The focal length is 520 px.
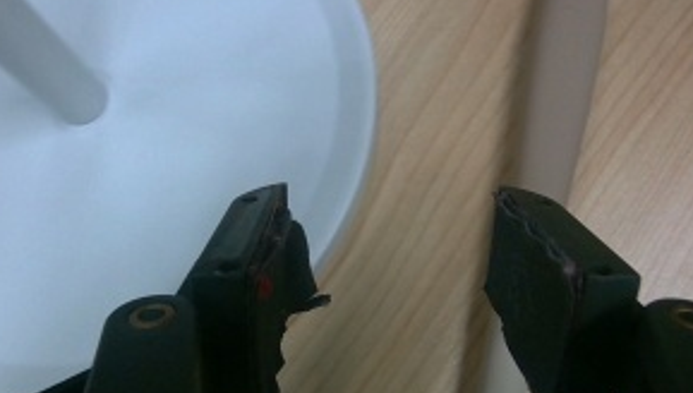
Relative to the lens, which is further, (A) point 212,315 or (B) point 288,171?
(B) point 288,171

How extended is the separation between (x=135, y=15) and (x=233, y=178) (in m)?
0.079

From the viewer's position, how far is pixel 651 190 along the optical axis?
0.570 feet

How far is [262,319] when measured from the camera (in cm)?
7.9

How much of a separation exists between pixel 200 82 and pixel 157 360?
14.2 centimetres

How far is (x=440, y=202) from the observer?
0.178 m

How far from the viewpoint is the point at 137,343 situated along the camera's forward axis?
2.56 inches

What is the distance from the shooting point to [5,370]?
15.8cm

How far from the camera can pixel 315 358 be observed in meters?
0.165

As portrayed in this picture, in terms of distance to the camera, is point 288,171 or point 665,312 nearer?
point 665,312

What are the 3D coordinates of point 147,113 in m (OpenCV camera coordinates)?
(-0.071, -0.029, 0.185)

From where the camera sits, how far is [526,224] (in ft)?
0.298

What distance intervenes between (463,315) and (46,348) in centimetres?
13.2

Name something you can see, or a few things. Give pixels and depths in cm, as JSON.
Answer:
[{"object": "handle", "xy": [567, 68], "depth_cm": 17.2}]

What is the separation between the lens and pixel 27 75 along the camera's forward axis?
0.158 metres

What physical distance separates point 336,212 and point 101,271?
0.079m

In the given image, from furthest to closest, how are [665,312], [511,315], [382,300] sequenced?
[382,300] → [511,315] → [665,312]

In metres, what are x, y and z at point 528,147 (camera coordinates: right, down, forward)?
(0.059, -0.016, 0.168)
